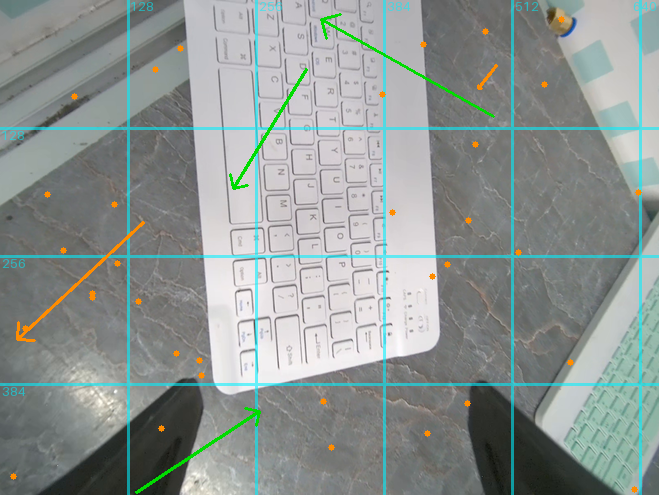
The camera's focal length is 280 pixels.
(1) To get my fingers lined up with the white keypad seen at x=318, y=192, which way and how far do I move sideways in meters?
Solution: left 0.008 m
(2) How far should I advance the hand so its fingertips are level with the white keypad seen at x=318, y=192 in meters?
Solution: ~0.105 m
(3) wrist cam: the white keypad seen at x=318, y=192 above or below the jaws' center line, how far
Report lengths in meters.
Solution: up 0.035 m
